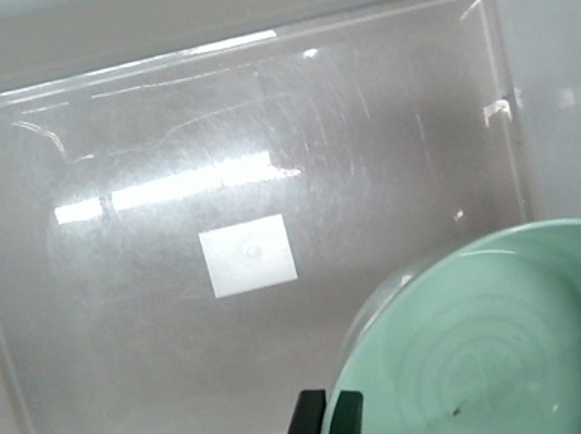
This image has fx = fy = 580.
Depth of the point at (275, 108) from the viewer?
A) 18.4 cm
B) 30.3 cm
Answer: B)
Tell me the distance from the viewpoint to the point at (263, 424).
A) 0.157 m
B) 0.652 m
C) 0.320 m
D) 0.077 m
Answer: C)
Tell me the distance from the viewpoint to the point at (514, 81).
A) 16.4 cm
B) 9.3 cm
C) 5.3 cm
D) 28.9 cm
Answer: D)
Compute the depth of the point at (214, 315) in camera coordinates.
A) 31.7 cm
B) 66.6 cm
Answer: A)
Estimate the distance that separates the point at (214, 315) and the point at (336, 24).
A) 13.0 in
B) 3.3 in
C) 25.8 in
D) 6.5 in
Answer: D)
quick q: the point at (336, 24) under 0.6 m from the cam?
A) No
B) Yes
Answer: B)
